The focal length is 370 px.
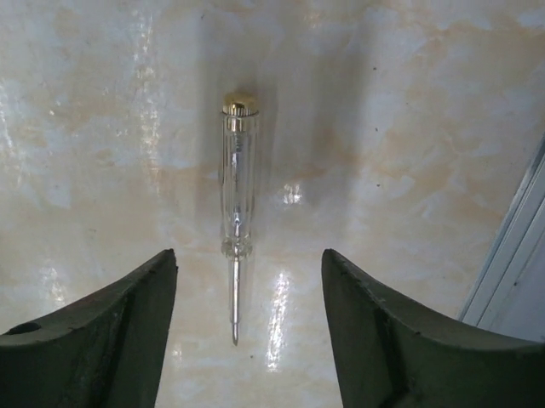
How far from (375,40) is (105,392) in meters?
0.139

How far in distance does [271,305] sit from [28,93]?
0.501 feet

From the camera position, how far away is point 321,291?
0.656 feet

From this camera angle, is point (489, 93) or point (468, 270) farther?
point (468, 270)

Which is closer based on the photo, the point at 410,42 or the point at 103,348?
the point at 103,348

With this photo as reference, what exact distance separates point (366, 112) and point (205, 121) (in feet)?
0.216

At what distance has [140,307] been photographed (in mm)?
99

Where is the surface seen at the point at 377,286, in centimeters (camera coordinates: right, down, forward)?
(3.0, 2.3, 10.5)

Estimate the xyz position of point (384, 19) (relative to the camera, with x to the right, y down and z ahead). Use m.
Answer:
(0.040, -0.067, 0.134)

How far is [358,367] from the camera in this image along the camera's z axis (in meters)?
0.099

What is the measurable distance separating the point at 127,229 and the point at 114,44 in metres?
0.084

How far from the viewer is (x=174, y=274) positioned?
0.141 metres

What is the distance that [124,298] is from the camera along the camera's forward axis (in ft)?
0.296

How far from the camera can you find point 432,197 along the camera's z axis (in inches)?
6.81

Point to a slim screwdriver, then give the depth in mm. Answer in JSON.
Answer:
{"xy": [238, 200], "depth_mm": 170}

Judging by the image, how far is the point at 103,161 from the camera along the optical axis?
158mm

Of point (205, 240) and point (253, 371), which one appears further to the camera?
point (253, 371)

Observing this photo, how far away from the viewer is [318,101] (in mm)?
149
